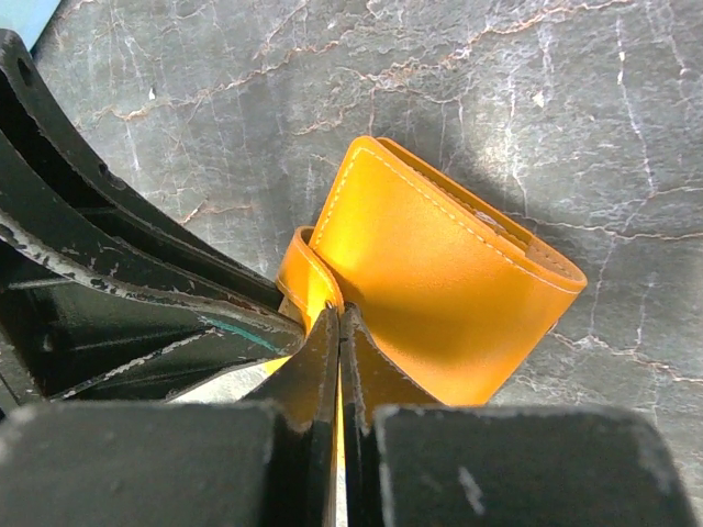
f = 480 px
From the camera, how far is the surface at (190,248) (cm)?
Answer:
About 14.6 centimetres from the camera.
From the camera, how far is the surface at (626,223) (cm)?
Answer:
About 12.0 centimetres from the camera.
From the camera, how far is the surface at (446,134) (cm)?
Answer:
About 14.2 centimetres from the camera.
